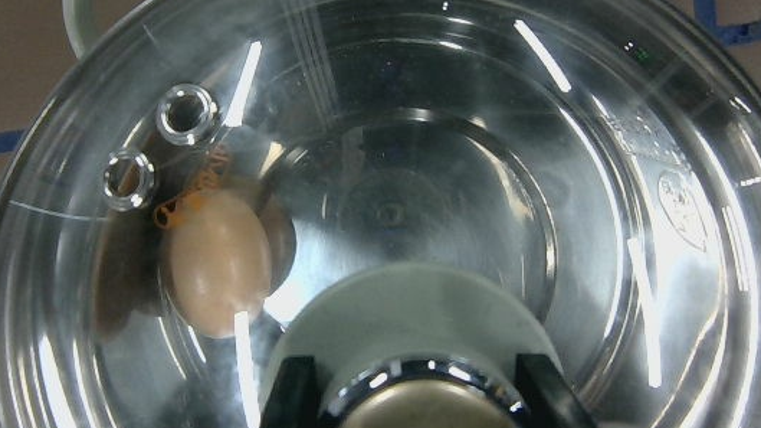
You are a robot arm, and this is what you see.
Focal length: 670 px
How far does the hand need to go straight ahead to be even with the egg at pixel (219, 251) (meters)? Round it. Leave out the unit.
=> 0.09
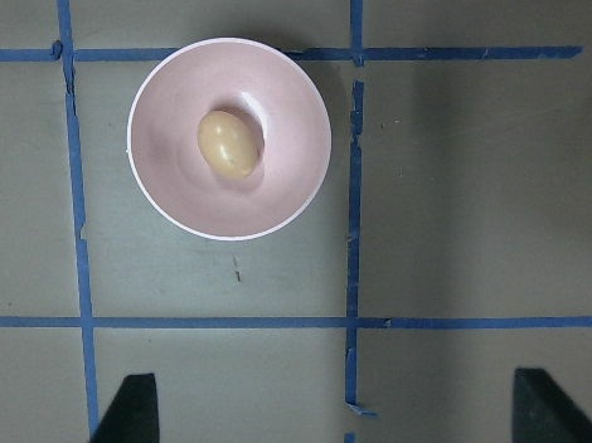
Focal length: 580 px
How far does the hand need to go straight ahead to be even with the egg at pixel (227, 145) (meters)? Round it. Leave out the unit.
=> 0.30
